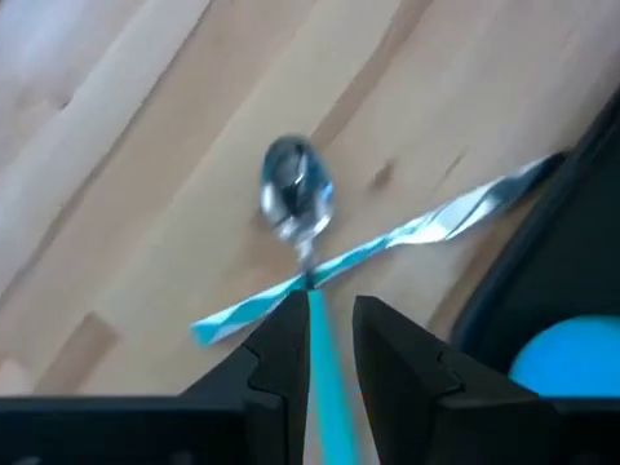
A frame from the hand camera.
Input: How far is the teal-handled knife located at (394, 239) from where the picture was taken? Roughly is fine. Don't use digits.
Output: Twenty-four centimetres
Input: what is distance between the teal-handled knife located at (394, 239) and the teal-handled spoon located at (293, 194)
Roughly is fine. Don't use digits.
Output: Six centimetres
Input: Give the depth of the teal-handled spoon located at (293, 194) relative to the camera. Roughly is fine. Don't use digits.
Output: Twenty-three centimetres
Input: Tell me how far into the scene the point at (357, 113) sits, measured from the camera. Roughly is fine. Don't use digits.
Output: Twenty-four centimetres
Input: Can you tell how far the point at (217, 221) is from the camera? Roughly is fine. Don't use digits.
Output: Twenty-four centimetres
Input: Work out how far the point at (217, 221) is from the point at (248, 52). Roughly is fine. Don't use digits.
Output: Ten centimetres
